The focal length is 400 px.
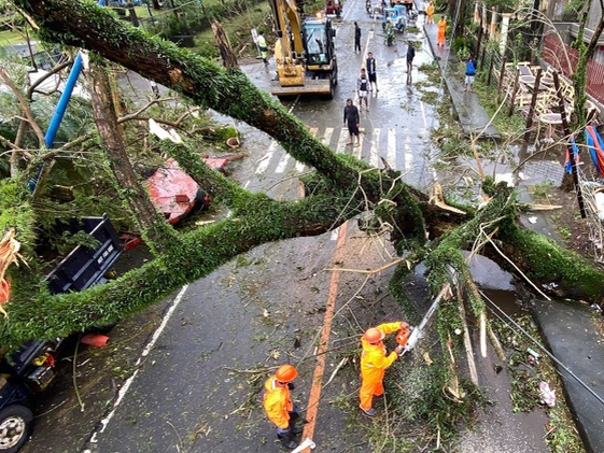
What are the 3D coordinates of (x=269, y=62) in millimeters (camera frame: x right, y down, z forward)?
(-1594, -8226, 20359)

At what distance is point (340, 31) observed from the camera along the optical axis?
80.8 feet

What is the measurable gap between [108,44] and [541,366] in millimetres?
5949

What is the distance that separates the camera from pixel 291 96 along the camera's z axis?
14993 millimetres

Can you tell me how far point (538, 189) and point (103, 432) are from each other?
9.00 metres

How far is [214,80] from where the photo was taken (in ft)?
12.4

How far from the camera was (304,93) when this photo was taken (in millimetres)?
14127

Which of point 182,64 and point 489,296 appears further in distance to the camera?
point 489,296

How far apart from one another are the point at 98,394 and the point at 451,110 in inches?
482

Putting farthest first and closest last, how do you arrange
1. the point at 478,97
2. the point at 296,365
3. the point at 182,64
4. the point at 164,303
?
the point at 478,97, the point at 164,303, the point at 296,365, the point at 182,64

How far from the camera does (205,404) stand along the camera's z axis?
17.2ft

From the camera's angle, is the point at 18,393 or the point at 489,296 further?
the point at 489,296

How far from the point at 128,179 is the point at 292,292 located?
3.18m

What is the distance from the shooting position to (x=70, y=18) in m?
3.03

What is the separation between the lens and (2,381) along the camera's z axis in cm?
487

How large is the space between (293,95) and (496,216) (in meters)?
10.6

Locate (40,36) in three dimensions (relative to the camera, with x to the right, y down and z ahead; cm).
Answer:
(-196, -143, 313)

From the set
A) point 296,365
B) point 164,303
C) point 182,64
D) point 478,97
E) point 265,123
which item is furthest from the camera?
point 478,97

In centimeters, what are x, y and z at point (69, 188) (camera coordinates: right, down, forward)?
(-402, -65, 718)

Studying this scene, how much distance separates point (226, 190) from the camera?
17.1 feet

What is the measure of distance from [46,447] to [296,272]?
4.15 m

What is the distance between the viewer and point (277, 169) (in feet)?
34.9

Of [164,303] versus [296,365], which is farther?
[164,303]
